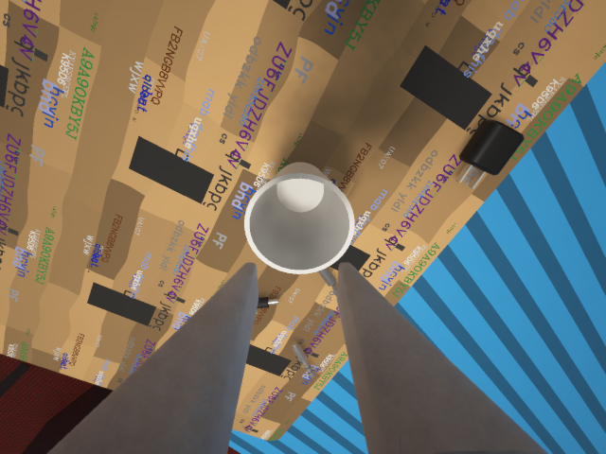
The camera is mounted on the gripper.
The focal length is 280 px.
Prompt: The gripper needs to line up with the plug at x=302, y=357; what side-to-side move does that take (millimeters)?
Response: 4 mm to the right

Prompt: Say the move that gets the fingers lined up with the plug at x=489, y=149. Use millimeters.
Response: 141 mm to the right; 24 mm up

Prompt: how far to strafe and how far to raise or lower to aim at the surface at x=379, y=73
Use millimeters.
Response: 60 mm to the right; 76 mm up

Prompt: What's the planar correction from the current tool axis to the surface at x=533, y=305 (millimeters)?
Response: 245 mm to the right; 137 mm down

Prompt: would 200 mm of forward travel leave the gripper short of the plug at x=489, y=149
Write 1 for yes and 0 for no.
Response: 0

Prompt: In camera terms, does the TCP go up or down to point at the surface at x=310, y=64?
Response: Up

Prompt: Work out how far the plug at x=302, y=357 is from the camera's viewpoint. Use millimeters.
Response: 311 mm

